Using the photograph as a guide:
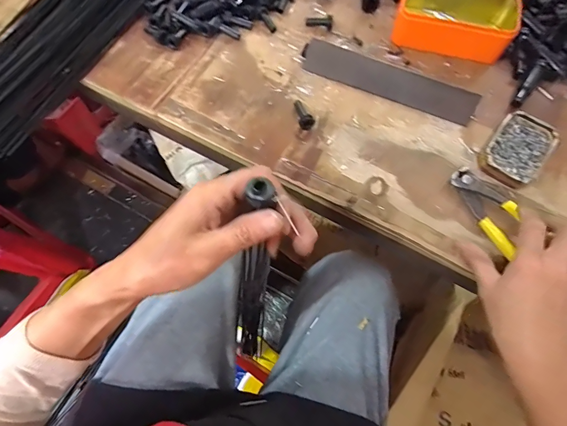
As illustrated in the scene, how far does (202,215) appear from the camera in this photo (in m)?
0.24

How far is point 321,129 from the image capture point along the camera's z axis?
1.416ft

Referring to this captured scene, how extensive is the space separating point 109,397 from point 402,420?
570mm

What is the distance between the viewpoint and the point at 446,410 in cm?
81.7

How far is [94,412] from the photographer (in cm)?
42.8

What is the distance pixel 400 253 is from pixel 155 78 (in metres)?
0.85

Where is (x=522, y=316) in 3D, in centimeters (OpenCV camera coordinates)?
(21.1, 9.1, 31.4)

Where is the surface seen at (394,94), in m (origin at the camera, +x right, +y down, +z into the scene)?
(0.140, -0.149, 0.450)

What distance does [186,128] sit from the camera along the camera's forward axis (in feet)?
1.43

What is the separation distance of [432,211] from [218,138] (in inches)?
10.27

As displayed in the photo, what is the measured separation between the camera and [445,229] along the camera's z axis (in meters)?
0.39

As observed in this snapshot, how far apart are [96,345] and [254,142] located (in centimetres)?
26.2

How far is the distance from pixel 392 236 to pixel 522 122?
0.21 m

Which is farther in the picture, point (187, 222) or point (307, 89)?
point (307, 89)

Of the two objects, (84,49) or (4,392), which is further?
(84,49)

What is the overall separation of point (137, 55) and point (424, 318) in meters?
0.74

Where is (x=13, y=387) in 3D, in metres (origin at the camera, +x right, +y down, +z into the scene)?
(-0.214, 0.139, 0.283)

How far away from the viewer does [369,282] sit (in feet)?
1.64

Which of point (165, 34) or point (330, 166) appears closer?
point (330, 166)

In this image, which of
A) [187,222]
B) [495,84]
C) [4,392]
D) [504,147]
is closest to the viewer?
[187,222]

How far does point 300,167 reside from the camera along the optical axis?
0.41 metres

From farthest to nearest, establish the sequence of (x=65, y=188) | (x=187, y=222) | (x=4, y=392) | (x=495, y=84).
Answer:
(x=65, y=188), (x=495, y=84), (x=4, y=392), (x=187, y=222)

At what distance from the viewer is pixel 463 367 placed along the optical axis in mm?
818
